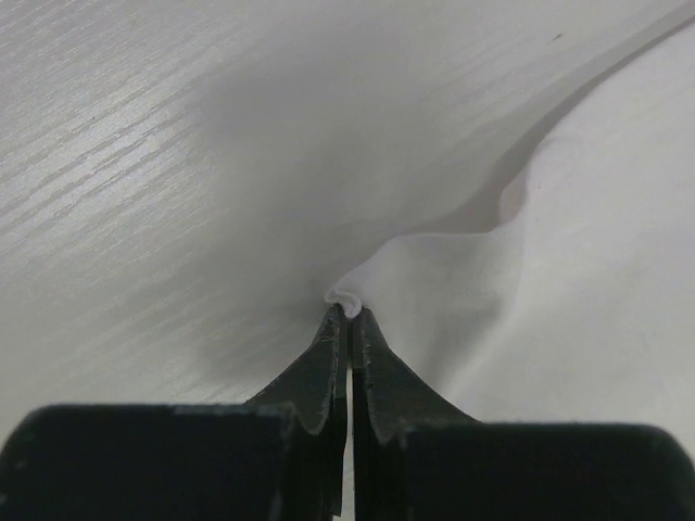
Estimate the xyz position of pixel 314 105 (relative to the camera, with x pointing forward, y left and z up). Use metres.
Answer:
(0.133, 0.009, 0.044)

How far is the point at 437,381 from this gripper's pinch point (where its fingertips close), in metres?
0.04

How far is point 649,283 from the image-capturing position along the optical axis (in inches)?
7.02

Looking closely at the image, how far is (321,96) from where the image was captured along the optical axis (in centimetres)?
13.3

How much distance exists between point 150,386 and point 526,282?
12.9 cm

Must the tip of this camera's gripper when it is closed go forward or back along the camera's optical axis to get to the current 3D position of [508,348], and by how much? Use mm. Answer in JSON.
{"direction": "forward", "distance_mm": 21}

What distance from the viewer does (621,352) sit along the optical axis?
0.18 metres

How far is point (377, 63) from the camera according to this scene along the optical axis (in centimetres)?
13.4

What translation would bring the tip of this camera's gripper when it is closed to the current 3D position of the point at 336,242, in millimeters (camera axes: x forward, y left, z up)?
(-4, 4, 24)

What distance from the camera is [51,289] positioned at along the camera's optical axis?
0.13m

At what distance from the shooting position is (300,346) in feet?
0.50

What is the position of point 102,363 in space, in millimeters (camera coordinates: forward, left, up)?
(138, 72, -30)

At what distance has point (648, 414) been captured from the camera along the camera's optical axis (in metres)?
0.20

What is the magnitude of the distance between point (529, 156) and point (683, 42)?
66mm

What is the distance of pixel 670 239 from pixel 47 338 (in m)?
0.21

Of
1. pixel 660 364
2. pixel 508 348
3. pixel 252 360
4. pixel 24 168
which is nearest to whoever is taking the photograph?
pixel 24 168

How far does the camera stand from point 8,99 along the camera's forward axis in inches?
4.57

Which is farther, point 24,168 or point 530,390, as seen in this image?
point 530,390

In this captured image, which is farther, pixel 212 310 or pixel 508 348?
pixel 508 348

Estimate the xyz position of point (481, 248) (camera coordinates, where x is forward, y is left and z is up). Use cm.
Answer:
(15.6, -4.5, 0.4)

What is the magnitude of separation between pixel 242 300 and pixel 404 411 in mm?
82

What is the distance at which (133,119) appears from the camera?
0.12 m

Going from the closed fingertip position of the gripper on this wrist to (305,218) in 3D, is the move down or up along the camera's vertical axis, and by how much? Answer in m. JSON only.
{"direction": "up", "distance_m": 0.031}

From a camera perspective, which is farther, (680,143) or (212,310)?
(680,143)

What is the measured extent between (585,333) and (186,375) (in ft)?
0.48

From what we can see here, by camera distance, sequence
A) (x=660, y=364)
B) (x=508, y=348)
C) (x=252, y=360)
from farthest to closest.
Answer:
(x=660, y=364), (x=508, y=348), (x=252, y=360)

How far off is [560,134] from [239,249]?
0.11 metres
